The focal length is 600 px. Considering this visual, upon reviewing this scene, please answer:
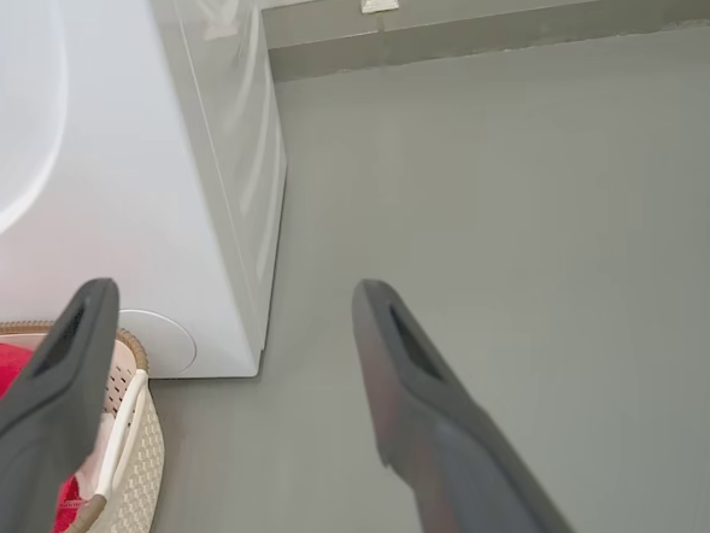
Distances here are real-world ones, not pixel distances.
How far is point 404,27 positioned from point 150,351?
2.922 feet

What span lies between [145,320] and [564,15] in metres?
1.022

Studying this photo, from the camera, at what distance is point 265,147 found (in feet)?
2.583

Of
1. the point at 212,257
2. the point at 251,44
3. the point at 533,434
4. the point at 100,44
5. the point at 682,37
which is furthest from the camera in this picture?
the point at 682,37

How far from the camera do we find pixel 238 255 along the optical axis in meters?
0.576

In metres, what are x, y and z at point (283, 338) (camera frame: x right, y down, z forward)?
(-0.088, 0.087, 0.715)

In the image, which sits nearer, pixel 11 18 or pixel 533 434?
pixel 11 18

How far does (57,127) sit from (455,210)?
22.86 inches

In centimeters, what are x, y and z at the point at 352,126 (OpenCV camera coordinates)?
(-1.0, -25.3, 108.6)

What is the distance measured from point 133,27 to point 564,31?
1.048 metres

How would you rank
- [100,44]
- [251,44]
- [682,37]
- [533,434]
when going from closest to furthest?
1. [100,44]
2. [533,434]
3. [251,44]
4. [682,37]

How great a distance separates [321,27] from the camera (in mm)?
1280

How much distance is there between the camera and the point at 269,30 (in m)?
1.288

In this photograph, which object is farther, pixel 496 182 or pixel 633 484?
pixel 496 182

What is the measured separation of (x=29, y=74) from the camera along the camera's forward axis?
1.359ft

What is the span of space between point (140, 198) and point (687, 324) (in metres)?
0.580

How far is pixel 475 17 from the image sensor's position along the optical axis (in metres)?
1.210

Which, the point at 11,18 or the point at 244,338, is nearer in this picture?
the point at 11,18

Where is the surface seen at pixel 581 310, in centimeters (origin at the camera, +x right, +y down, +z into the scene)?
(24.2, 4.8, 72.8)

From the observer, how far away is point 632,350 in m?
0.682

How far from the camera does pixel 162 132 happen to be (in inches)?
17.07

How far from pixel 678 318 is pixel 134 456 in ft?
1.894

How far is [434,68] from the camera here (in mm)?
1234
